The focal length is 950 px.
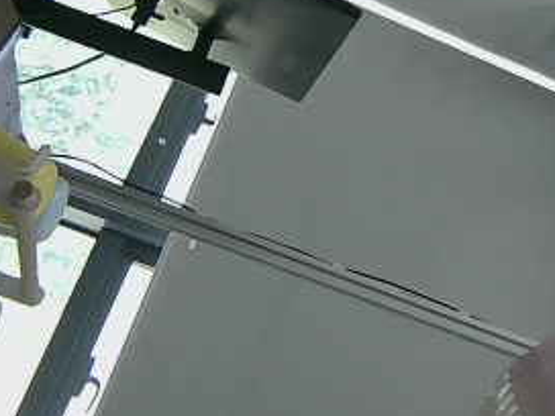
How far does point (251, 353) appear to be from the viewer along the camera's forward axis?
8.469 ft

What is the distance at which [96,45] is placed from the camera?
1.227 meters

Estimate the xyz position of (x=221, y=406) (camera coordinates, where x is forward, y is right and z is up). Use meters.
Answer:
(2.539, -0.137, -0.507)

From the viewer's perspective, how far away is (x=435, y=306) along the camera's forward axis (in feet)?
4.656

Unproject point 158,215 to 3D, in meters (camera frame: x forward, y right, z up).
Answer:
(1.412, -0.169, -0.009)

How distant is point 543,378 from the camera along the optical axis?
0.213 m

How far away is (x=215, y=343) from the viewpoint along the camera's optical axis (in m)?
2.577

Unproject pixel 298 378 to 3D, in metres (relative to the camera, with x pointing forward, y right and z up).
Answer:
(2.582, 0.061, -0.449)

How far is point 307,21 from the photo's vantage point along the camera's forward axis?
1.068 meters

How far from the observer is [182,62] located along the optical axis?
122.8 cm

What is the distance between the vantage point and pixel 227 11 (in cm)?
114.9

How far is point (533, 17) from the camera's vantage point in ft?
8.873
